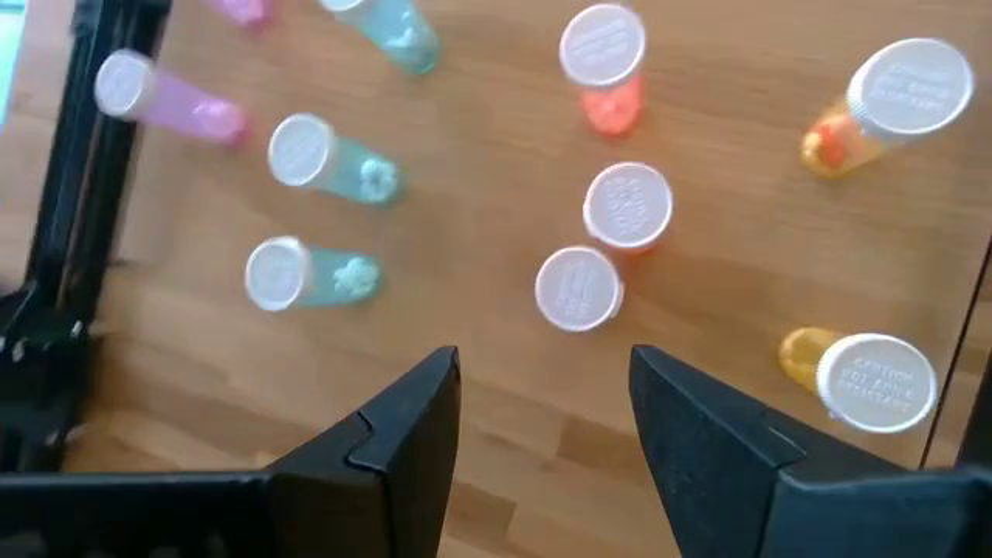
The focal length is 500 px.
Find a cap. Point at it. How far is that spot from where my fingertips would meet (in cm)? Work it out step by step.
Where the fingertips would meet: at (555, 365), depth: about 10.9 cm
Cap: at (577, 285), depth: about 15.6 cm
Forward = object depth - fingertip depth = 15.6 - 10.9 = 4.7 cm
Right of the fingertips: about 1.1 cm
Down from the fingertips: about -1.6 cm
Straight-line distance = sqrt(forward^2 + right^2 + down^2) = sqrt(4.7^2 + 1.1^2 + (-1.6)^2) = 5.1 cm
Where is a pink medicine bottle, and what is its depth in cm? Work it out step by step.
Position in the image: (605, 37)
Edge pixels: (563, 67), (639, 71)
Apparent span = sqrt((639 - 563)^2 + (71 - 67)^2) = 76 px
Real span: about 2.3 cm
Distance = focal length * real span / apparent span = 500 * 2.3 / 76 = 15.1 cm
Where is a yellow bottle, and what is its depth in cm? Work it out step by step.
Position in the image: (910, 87)
Edge pixels: (862, 65), (901, 143)
Apparent span = sqrt((901 - 862)^2 + (143 - 65)^2) = 87 px
Real span: about 2.4 cm
Distance = focal length * real span / apparent span = 500 * 2.4 / 87 = 13.8 cm
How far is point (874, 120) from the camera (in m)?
0.136
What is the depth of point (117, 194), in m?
0.486
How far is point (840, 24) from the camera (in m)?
0.192
